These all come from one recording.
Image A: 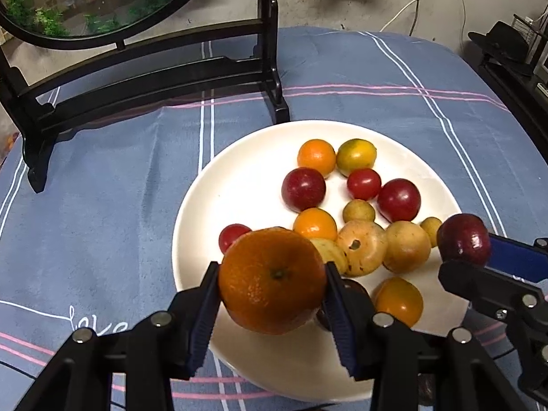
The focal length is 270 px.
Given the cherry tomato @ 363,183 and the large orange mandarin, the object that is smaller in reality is the cherry tomato.
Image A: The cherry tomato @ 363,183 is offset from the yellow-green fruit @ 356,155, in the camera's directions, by 2 mm to the right, 27 mm down and 15 mm back.
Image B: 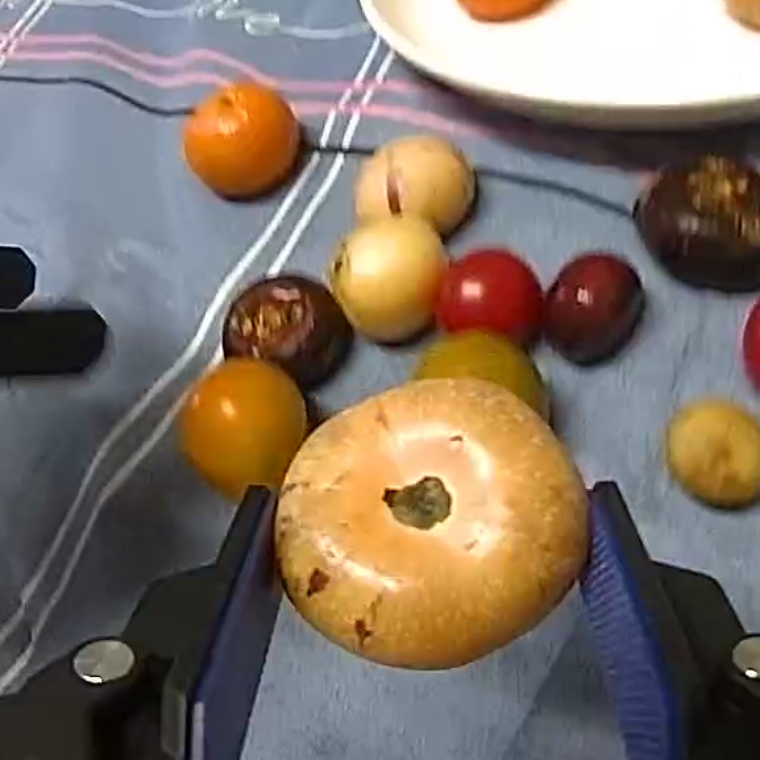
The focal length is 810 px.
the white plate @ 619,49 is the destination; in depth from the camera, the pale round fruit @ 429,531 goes farther
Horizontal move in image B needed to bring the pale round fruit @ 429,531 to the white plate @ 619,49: right.
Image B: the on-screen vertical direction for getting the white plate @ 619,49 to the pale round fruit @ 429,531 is down
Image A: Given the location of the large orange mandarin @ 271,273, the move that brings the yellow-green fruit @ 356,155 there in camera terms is 79 mm to the left, 66 mm down and 148 mm back.
